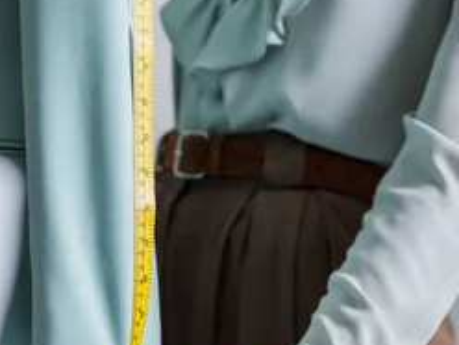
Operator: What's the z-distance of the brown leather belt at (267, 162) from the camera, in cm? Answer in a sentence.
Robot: The camera sees the brown leather belt at (267, 162) at a depth of 220.9 cm.
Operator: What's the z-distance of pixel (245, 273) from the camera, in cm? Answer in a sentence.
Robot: The camera sees pixel (245, 273) at a depth of 219.2 cm.
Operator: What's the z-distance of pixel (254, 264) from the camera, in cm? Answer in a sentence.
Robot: The camera sees pixel (254, 264) at a depth of 218.6 cm.
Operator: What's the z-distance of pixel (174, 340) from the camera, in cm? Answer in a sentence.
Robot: The camera sees pixel (174, 340) at a depth of 224.2 cm.
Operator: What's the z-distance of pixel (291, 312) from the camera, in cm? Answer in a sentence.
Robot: The camera sees pixel (291, 312) at a depth of 216.8 cm.
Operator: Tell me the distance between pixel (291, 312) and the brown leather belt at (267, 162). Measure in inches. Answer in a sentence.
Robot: The brown leather belt at (267, 162) lies at a distance from pixel (291, 312) of about 6.1 in.
